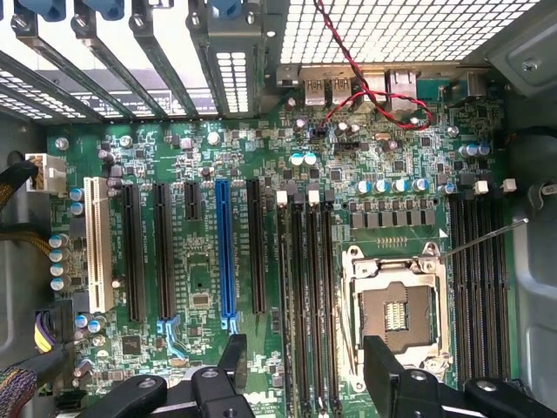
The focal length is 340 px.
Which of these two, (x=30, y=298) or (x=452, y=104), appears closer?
(x=30, y=298)

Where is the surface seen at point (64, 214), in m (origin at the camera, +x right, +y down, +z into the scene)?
(-0.143, 0.001, 0.227)

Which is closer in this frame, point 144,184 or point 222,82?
point 222,82

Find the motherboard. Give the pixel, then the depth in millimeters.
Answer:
(201, 288), 234 millimeters

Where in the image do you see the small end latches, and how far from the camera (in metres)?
(280,198), 0.218 metres

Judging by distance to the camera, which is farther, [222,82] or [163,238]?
[163,238]

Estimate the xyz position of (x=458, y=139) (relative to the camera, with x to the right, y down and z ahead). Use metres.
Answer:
(0.131, -0.053, 0.247)

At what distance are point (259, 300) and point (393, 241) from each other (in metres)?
0.103

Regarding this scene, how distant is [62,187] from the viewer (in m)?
0.222

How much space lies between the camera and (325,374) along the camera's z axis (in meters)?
0.237

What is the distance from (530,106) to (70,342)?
0.339 m

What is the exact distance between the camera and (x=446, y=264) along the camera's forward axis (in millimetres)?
246

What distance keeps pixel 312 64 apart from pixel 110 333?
0.716 ft

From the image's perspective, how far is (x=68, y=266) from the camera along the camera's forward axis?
22.6 cm

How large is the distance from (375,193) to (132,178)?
0.168m

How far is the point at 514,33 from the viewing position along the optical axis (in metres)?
0.175

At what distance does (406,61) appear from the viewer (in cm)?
20.7

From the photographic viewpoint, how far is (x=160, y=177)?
23.3 cm

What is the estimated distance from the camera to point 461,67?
0.711 feet
